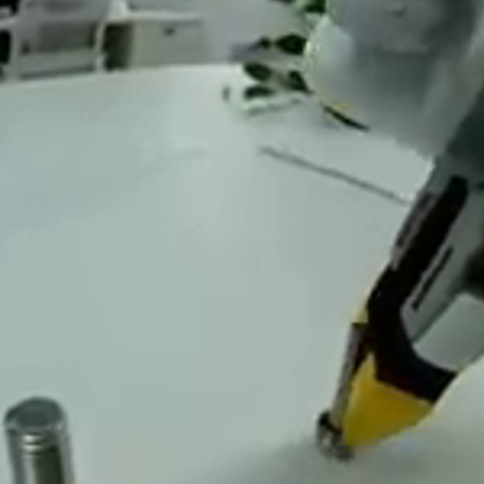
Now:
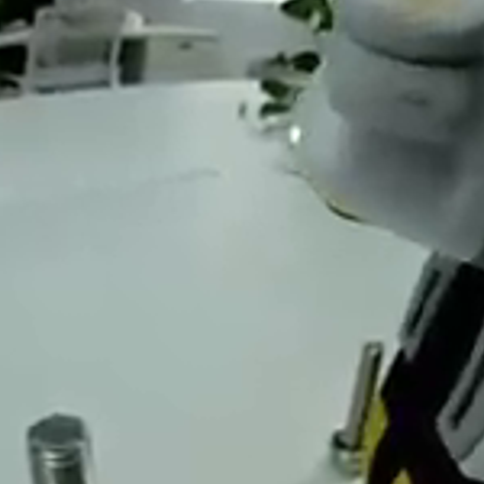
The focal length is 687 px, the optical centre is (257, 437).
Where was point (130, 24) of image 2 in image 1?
[115, 9]
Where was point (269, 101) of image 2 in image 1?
[253, 84]
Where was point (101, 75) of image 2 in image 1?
[86, 61]
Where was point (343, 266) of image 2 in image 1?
[324, 243]
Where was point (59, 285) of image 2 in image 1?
[42, 268]
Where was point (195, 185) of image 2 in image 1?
[179, 167]
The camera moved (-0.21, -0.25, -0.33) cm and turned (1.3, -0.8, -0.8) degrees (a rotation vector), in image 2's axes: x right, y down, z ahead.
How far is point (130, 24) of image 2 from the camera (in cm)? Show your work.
In image 1: (115, 9)
Lens distortion: too large to triangulate
Depth ~ 256.1 cm
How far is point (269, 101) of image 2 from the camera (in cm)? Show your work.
In image 1: (253, 84)
Lens distortion: too large to triangulate
Depth ~ 83.3 cm
